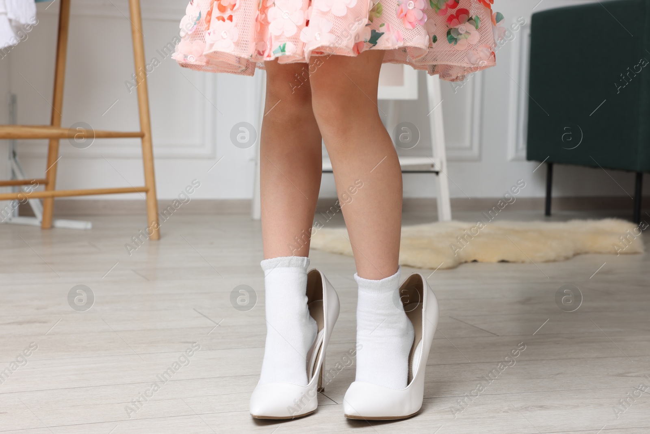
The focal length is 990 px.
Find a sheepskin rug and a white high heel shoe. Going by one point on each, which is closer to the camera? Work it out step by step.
Sheepskin rug: at (498, 242), depth ≈ 186.8 cm
White high heel shoe: at (292, 392), depth ≈ 91.8 cm
Compare the depths: 91.8 < 186.8
Closer: white high heel shoe
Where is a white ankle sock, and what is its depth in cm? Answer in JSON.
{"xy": [287, 320], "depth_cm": 94.2}
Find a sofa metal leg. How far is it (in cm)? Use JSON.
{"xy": [549, 187], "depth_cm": 271.6}
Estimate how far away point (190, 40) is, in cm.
96.5
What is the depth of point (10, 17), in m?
1.697
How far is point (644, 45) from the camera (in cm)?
220.4
